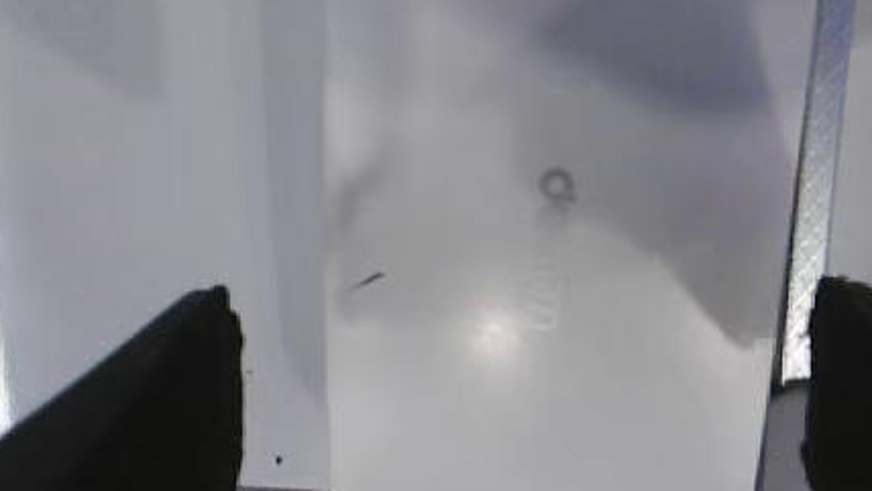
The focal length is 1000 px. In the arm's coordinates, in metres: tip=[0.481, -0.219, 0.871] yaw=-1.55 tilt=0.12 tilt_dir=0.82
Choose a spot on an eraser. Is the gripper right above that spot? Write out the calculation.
Eraser: pixel (565, 155)
Going straight down, the gripper lands at: (526, 286)
Error right in the image ≈ 0.004 m
Error up in the image ≈ 0.018 m
Image right, in the arm's axes = (cos(yaw), sin(yaw)) = (cos(-1.55), sin(-1.55)) = (0.021, -1.000)
Image up, in the arm's axes = (-sin(yaw), cos(yaw)) = (1.000, 0.021)
Move = error right × image right + error up × image up = 0.004 × (0.021, -1.000) + 0.018 × (1.000, 0.021) = (0.018, -0.004) m
New position = tip + move = (0.481, -0.219) + (0.018, -0.004) = (0.499, -0.223) m
Length of the move = √(0.018² + (-0.004)²) = 0.018 m
Lined up (within 0.02 m)? 0.018 < 0.02, so yes
